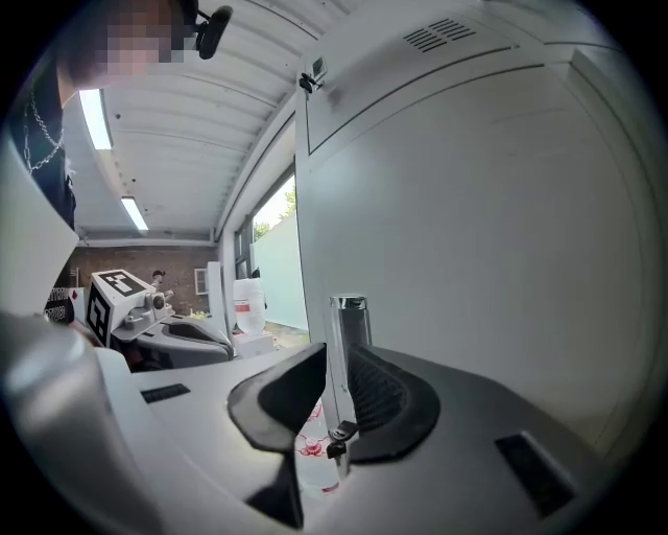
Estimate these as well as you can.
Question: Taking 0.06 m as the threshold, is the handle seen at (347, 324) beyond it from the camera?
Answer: yep

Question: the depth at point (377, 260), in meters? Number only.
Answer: 0.122

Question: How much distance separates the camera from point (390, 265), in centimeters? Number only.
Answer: 11.4

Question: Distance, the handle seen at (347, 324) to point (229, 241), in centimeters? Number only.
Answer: 393.1

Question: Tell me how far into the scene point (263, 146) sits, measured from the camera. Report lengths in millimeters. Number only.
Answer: 1374

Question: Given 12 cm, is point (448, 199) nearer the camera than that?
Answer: yep

